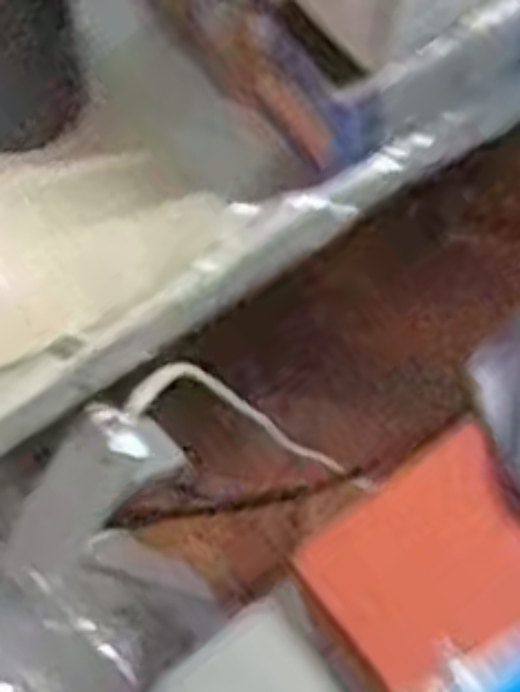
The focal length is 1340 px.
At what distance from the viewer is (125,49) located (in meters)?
0.742

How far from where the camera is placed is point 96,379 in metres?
0.693

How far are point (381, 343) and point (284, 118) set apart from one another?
410 millimetres

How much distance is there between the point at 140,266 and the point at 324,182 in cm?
10.8

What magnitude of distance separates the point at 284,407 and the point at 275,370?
32 mm

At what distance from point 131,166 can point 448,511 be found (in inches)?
12.13

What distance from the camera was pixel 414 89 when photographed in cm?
69.7

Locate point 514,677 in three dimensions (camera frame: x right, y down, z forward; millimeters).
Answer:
(64, 84, 361)

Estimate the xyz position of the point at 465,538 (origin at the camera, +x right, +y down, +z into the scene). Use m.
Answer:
(0.074, 0.069, 0.507)

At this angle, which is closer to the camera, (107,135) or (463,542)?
(463,542)

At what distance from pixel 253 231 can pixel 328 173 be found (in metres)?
0.051

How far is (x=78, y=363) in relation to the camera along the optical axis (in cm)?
67.9

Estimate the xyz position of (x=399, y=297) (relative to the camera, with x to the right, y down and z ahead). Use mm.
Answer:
(111, -40, 1087)

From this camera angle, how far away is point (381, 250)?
107.7cm

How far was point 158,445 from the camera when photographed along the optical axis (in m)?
0.771

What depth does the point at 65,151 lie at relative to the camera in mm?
729

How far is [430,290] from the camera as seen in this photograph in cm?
108.8

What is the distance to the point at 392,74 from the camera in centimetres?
66.9

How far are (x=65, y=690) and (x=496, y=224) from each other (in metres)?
0.496
